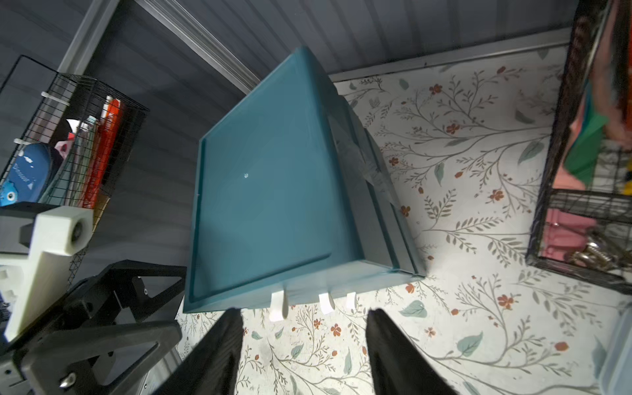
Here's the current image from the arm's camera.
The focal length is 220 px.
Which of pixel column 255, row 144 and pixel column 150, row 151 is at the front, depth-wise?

pixel column 255, row 144

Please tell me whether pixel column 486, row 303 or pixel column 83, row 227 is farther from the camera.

pixel column 486, row 303

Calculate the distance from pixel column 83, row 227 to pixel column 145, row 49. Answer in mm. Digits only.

505

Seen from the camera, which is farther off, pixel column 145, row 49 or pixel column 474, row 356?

pixel column 145, row 49

